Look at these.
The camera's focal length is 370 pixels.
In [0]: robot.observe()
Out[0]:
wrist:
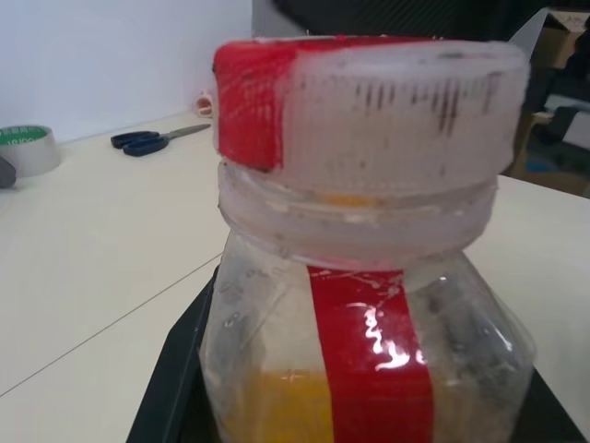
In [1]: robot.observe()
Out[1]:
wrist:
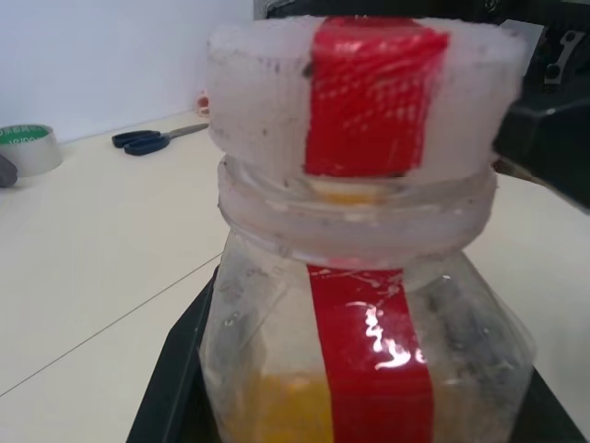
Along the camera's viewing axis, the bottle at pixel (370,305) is 6.0 cm out.
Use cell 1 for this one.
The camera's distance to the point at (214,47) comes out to 6.1 cm.
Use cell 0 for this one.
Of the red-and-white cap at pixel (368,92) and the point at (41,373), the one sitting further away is the point at (41,373).
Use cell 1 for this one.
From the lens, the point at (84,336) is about 27.7 cm away.
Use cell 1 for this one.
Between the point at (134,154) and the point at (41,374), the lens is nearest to the point at (41,374).
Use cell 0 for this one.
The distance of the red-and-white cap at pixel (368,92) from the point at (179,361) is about 5.5 cm.
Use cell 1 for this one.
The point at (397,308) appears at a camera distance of 6.1 cm.
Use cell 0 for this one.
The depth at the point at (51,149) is 50.9 cm.
